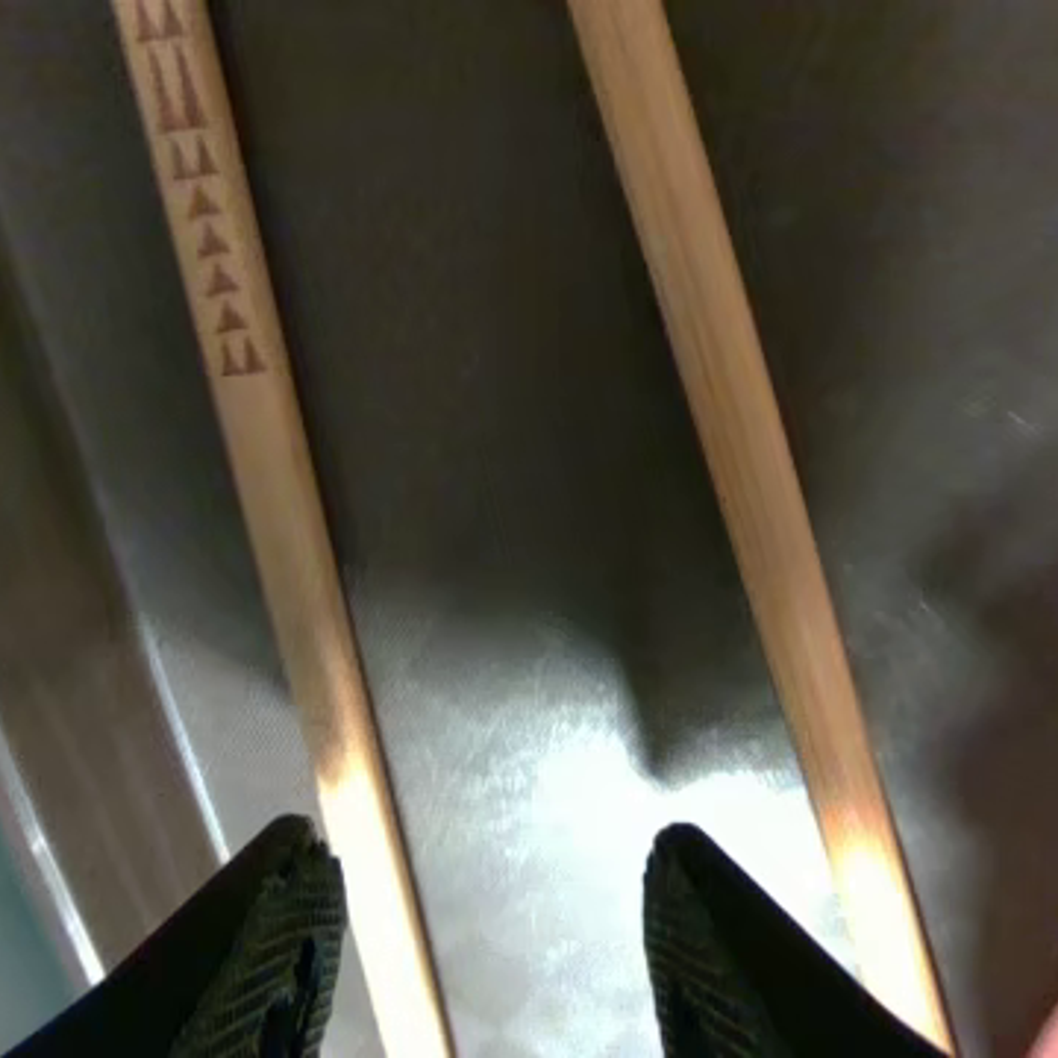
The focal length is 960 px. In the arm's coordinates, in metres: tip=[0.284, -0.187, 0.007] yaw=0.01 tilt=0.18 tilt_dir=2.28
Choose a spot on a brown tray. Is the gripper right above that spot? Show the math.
Brown tray: at (509, 351)
Where the gripper would land: (491, 791)
Gap right in the image ≈ 0.001 m
Gap up in the image ≈ 0.049 m
Image right, in the arm's axes = (cos(yaw), sin(yaw)) = (cos(0.01), sin(0.01)) = (1.000, 0.010)
Image up, in the arm's axes = (-sin(yaw), cos(yaw)) = (-0.010, 1.000)
Move = gap right × image right + gap up × image up = 0.001 × (1.000, 0.010) + 0.049 × (-0.010, 1.000) = (0.001, 0.049) m
New position = tip + move = (0.284, -0.187) + (0.001, 0.049) = (0.285, -0.138) m
Distance to move = √(0.001² + 0.049²) = 0.049 m
Lined up (within 0.02 m)? 0.049 ≥ 0.02, so no
